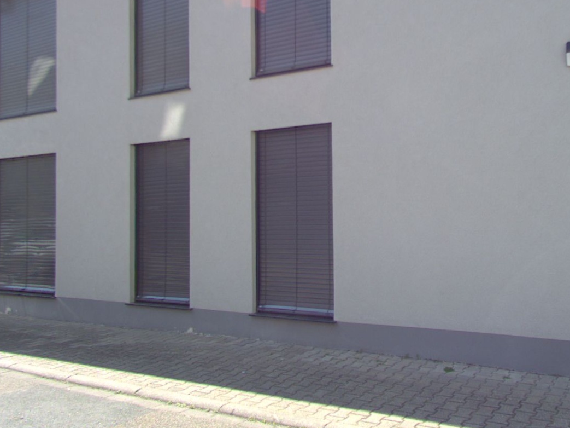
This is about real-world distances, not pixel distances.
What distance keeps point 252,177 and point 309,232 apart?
103 centimetres

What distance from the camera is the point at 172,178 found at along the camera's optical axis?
7885mm

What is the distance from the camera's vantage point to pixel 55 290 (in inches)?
359

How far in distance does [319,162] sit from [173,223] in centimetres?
260

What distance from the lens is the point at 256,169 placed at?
22.8ft

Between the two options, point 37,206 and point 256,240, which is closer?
point 256,240

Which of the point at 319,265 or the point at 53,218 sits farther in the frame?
the point at 53,218

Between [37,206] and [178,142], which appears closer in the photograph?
[178,142]

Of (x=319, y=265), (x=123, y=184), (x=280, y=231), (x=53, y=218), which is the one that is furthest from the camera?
(x=53, y=218)

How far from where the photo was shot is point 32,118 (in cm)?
961

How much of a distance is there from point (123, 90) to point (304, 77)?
3177mm

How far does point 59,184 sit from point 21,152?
1.16 metres

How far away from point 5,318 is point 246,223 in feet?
16.3

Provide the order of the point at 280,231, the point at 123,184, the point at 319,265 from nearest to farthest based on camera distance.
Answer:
the point at 319,265
the point at 280,231
the point at 123,184

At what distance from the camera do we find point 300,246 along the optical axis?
658cm

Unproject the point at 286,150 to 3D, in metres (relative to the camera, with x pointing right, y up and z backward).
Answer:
(0.04, 0.76, -6.74)

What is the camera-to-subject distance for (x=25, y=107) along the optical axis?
9.86m

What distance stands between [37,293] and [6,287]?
82cm

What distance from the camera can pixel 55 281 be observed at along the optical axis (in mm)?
9240

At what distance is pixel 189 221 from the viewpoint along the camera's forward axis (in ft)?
24.6

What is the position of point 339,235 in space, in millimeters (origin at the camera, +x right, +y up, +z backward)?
(632, -237, -6141)

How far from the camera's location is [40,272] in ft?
31.7

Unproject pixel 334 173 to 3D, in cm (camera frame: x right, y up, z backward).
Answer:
(57, 45, -618)
